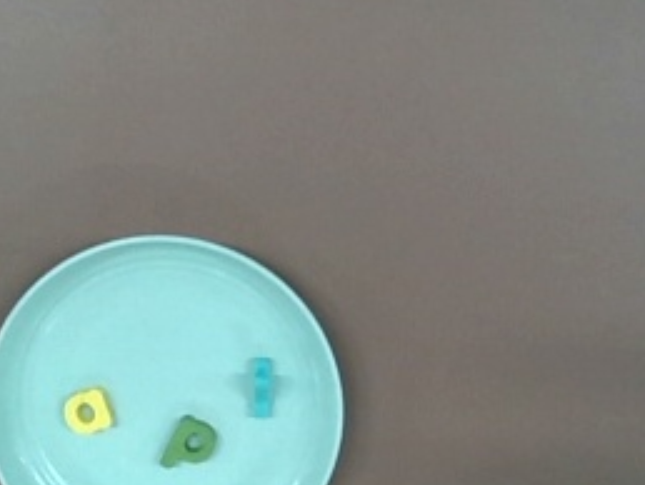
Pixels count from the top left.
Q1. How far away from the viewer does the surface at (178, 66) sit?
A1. 524 millimetres

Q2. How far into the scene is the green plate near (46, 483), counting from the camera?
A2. 547 millimetres

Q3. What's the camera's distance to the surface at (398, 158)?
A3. 535 millimetres

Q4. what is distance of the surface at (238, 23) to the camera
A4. 522 millimetres

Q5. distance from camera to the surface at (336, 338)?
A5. 547 millimetres

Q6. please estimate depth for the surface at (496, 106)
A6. 532 millimetres

